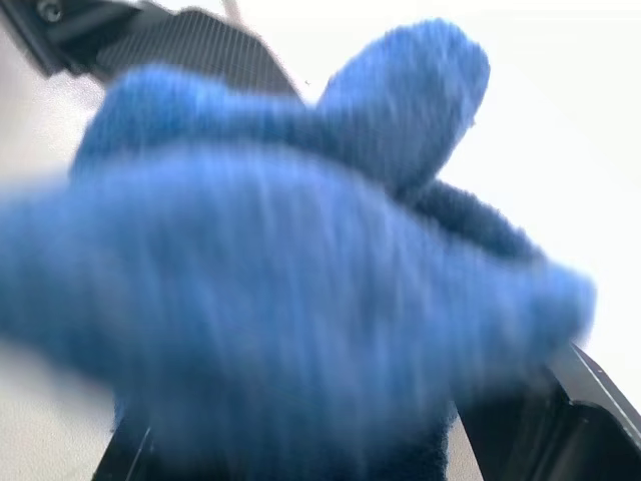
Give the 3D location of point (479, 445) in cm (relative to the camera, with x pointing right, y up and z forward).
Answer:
(3.2, -4.0, 7.5)

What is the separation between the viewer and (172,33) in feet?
0.288

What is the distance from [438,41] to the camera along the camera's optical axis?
62 millimetres

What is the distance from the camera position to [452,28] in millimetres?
65

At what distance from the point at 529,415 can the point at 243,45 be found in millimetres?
88

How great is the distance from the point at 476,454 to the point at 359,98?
0.229ft

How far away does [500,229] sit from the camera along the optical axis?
0.073 m

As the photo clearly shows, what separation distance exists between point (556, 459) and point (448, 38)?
6.8 cm

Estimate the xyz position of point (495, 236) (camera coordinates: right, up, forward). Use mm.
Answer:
(33, 0, 73)

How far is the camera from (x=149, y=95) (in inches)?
2.38

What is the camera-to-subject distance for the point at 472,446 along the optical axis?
7.7 cm

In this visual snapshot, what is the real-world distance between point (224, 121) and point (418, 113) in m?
0.029

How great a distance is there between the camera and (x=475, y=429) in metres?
0.076

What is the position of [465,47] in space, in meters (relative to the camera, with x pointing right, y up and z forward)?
(0.024, 0.031, 0.063)

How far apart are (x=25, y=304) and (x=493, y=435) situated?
0.078 m

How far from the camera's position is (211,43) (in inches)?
3.31

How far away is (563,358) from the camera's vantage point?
0.215 ft
